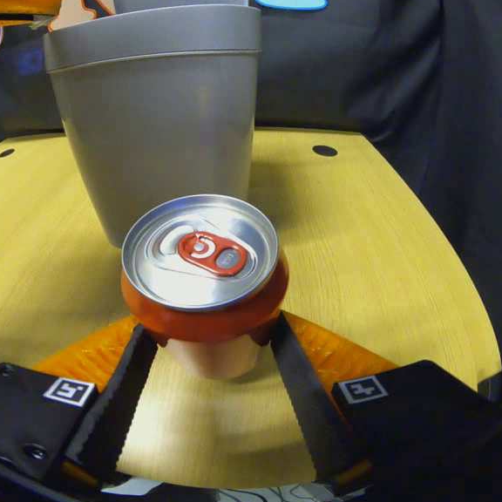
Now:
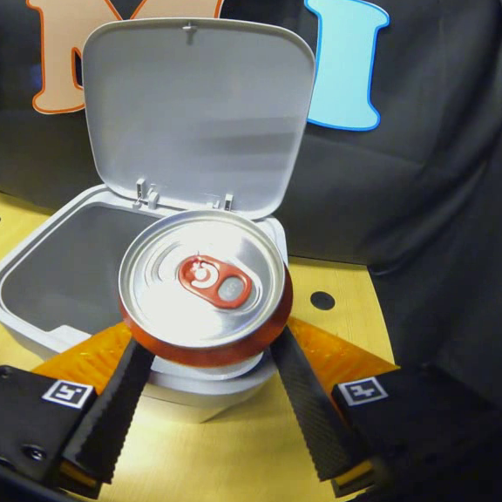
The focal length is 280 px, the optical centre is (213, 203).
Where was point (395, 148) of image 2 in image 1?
[346, 19]
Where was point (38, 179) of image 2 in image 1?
[53, 106]
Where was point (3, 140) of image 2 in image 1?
[18, 72]
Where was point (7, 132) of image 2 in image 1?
[22, 64]
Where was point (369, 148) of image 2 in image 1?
[324, 20]
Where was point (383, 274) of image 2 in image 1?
[380, 139]
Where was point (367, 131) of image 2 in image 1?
[318, 9]
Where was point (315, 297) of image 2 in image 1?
[316, 148]
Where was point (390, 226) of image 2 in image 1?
[367, 87]
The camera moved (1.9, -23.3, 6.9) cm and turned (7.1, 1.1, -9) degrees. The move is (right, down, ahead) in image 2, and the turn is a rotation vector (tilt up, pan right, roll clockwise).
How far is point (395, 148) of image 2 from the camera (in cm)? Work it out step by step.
Match in image 1: (346, 19)
Lens distortion: too large to triangulate
Depth by eye ≈ 41.6 cm
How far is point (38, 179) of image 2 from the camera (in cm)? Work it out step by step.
Match in image 1: (53, 106)
Lens distortion: too large to triangulate
Depth by eye ≈ 55.0 cm
